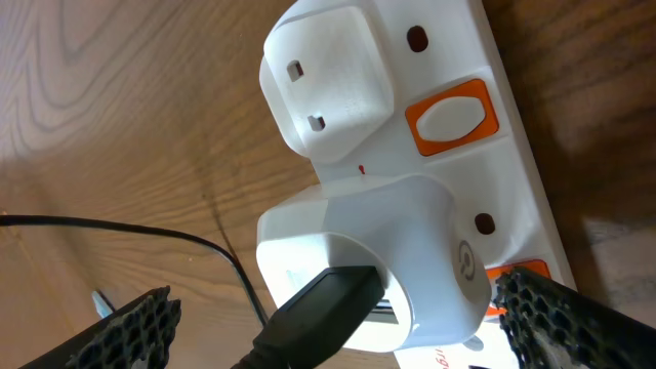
<question>Report the point-to-point distance between the black plug near [318, 302] and the white adapter near [410, 246]. Use a full sentence.</question>
<answer>The distance of the black plug from the white adapter is about 24mm.</answer>
<question>I need the width of the orange switch. Use a full sentence.</question>
<answer>The span of the orange switch from edge to edge is 15mm.</answer>
<question>Checking: how far is the white adapter from my camera right now? Use a full sentence.</question>
<answer>The estimated depth of the white adapter from the camera is 74mm.</answer>
